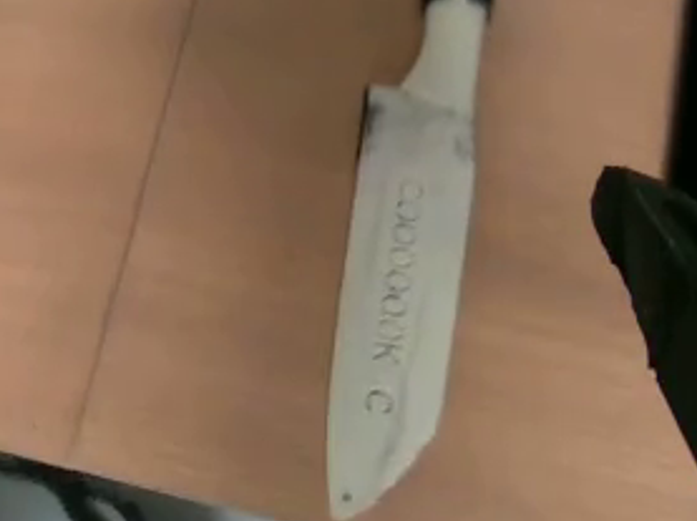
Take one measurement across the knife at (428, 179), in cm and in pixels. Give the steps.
Real size ≈ 4.6 cm
Edge pixels: (358, 170), (473, 185)
Size in the image = √((473 − 358)² + (185 − 170)²) = 116 px
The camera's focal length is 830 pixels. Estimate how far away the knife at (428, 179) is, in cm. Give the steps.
Depth = focal length × real size ÷ size in the image = 830 × 4.6 ÷ 116 = 32.9 cm
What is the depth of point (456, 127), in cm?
33.3
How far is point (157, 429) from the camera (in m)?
0.327
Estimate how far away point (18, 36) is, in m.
0.370
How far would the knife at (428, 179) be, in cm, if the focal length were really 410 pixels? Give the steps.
Depth = focal length × real size ÷ size in the image = 410 × 4.6 ÷ 116 = 16.3 cm
